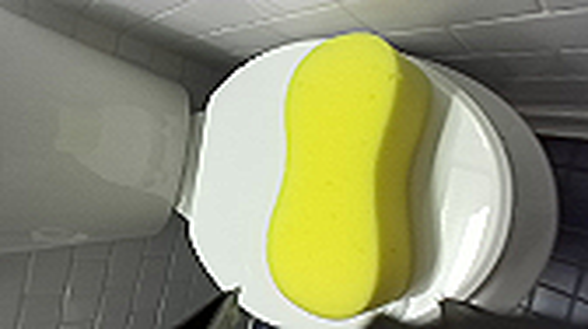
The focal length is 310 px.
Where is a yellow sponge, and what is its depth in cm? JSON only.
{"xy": [341, 257], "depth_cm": 24.4}
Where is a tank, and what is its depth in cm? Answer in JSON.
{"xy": [96, 113], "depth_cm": 51.4}
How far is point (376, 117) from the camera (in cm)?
23.6
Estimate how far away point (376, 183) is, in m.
0.238
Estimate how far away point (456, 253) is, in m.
0.238
